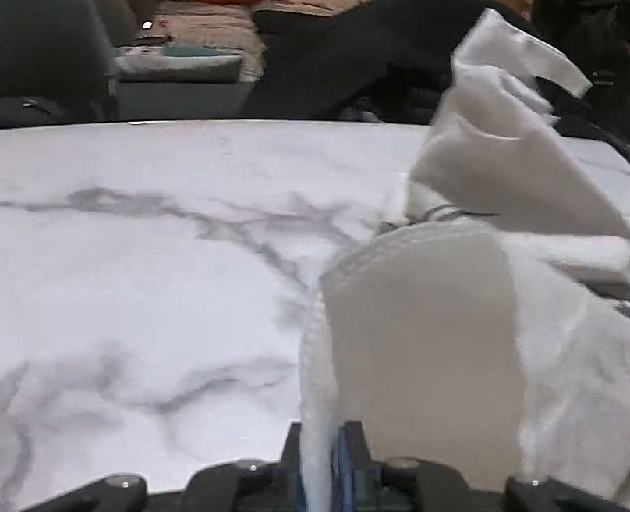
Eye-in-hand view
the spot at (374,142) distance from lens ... 459 mm
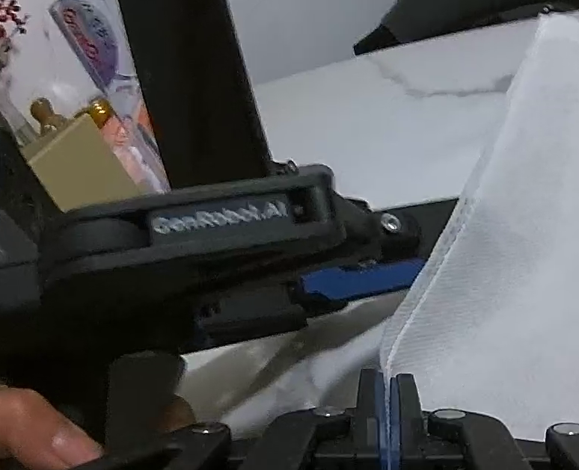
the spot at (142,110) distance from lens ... 418 mm
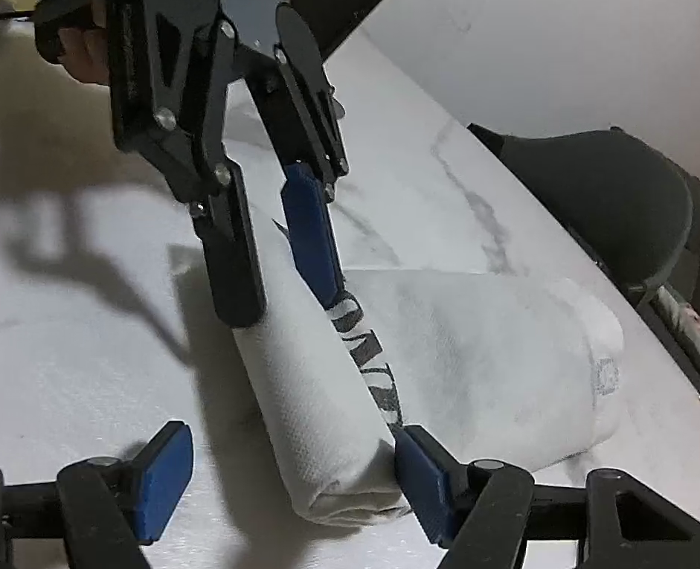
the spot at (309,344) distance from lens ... 179 mm
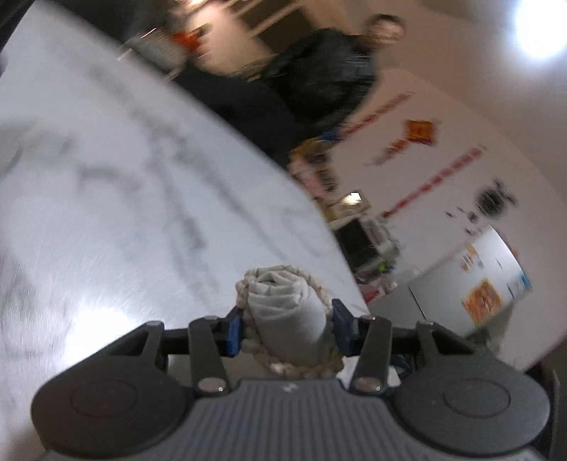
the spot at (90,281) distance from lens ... 106 mm
